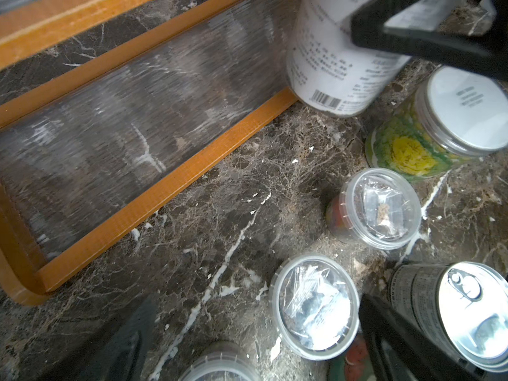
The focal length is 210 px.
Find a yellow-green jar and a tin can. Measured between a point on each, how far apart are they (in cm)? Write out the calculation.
Yellow-green jar: pixel (454, 122), depth ~ 18.2 cm
Tin can: pixel (458, 300), depth ~ 17.6 cm
Offset in the image plane ~ 14.0 cm
Depth offset = 18.2 - 17.6 = 0.6 cm
Straight-line distance = sqrt(offset in the image plane**2 + depth offset**2) = sqrt(14.0**2 + 0.6**2) = 14.0 cm
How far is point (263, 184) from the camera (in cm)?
25.1
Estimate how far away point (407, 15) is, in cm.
11.1
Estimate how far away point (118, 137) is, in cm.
25.0
